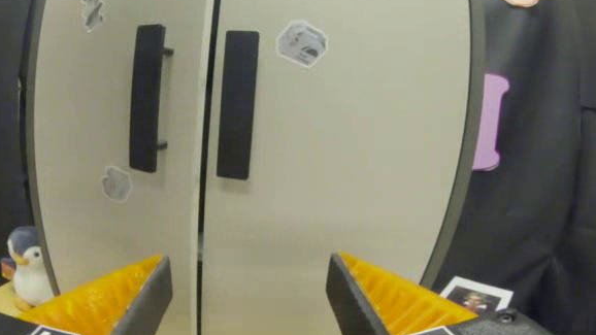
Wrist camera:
### Checking: how far is point x=451, y=230 from my camera right now, in inches? Just the number.
13.0

### Find the real distance, not the image one, between point x=136, y=233 and point x=206, y=290. (in inches) Just the number.
4.5

### Any idea how far point x=363, y=76 is from point x=169, y=30, in inches? Just the number.
7.4

